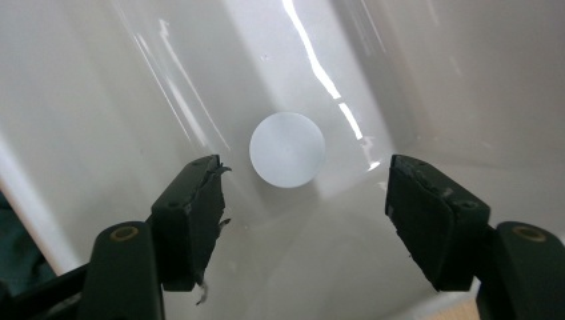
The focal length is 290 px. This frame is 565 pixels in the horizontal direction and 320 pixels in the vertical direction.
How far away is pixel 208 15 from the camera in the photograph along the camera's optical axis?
7.55 inches

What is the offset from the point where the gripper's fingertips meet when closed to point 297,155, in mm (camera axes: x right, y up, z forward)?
(0, 9, 43)

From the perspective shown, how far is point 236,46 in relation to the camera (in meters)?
0.195

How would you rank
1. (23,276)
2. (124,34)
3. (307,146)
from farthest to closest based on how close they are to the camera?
(23,276), (124,34), (307,146)

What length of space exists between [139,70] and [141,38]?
24mm

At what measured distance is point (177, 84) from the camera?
0.198 meters

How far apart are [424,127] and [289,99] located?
96mm

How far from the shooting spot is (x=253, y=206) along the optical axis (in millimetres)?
210

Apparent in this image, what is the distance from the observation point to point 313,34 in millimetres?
194

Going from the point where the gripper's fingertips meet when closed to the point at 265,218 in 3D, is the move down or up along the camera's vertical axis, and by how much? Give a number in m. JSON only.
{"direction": "down", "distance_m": 0.036}

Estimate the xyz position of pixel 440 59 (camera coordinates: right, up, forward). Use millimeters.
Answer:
(99, 63, 180)

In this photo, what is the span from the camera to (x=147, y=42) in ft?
0.637

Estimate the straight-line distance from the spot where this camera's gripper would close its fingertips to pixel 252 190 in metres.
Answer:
0.102

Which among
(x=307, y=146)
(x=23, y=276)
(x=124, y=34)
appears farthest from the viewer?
(x=23, y=276)

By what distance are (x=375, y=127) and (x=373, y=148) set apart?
0.59 inches

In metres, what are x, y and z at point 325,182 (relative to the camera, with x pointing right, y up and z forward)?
(0.031, -0.016, 0.208)

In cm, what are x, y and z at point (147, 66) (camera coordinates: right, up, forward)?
(-9.1, 6.3, 19.5)

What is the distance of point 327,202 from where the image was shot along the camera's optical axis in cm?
20.9

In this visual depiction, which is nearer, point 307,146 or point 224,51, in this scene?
point 307,146

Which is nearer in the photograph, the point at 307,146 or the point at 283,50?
the point at 307,146

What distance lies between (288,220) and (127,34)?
0.168 metres

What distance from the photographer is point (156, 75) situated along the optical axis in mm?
197

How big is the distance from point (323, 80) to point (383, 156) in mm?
68

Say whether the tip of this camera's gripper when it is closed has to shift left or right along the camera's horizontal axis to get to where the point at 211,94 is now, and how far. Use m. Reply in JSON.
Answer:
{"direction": "left", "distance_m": 0.057}

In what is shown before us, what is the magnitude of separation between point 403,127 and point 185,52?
15.8 centimetres

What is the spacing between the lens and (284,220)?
8.28 inches

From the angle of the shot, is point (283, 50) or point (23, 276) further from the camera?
point (23, 276)
